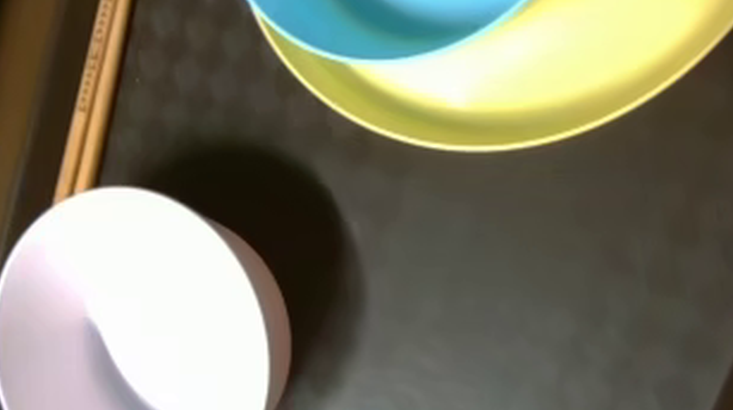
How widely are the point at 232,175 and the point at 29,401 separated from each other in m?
0.122

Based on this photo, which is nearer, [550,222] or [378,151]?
[550,222]

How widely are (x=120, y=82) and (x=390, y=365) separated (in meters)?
0.164

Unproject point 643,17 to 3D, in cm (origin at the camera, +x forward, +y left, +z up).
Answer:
(25.7, -8.8, 5.9)

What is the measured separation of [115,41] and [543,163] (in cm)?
18.0

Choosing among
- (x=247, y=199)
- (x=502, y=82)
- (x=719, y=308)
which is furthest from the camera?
(x=247, y=199)

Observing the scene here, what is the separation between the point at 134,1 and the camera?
325 mm

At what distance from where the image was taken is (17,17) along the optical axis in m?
0.347

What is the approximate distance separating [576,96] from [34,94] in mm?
230

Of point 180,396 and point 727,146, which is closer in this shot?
point 727,146

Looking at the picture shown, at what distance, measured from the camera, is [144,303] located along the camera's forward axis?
0.317 meters

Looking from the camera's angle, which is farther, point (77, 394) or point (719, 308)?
point (77, 394)

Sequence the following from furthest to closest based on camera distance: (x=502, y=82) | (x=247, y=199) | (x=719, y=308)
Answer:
(x=247, y=199), (x=502, y=82), (x=719, y=308)

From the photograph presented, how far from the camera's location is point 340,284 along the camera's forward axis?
0.969 ft

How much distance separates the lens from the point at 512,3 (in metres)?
0.269

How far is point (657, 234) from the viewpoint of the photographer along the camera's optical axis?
26.0 centimetres

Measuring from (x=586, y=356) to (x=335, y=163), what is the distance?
11.4cm

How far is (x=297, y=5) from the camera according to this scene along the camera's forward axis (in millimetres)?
274

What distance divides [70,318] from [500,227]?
17.7 centimetres

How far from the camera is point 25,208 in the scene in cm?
33.8

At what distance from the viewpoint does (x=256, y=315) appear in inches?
10.33

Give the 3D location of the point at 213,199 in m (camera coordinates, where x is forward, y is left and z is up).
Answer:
(0.313, 0.062, 0.002)

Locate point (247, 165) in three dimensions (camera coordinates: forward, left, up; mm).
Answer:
(308, 48, 15)
